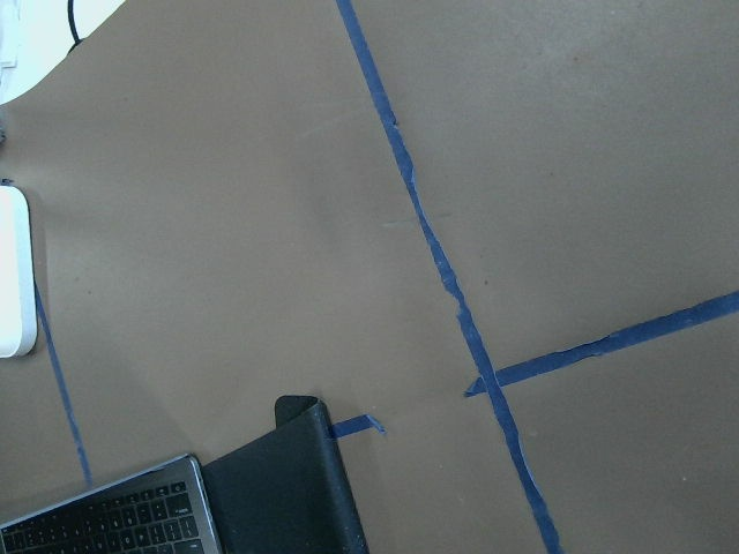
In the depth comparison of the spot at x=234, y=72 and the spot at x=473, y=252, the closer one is the spot at x=473, y=252.
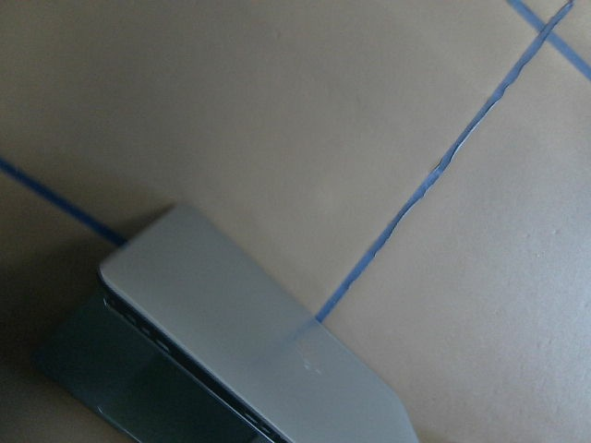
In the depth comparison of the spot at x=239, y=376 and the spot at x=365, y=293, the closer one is the spot at x=239, y=376.
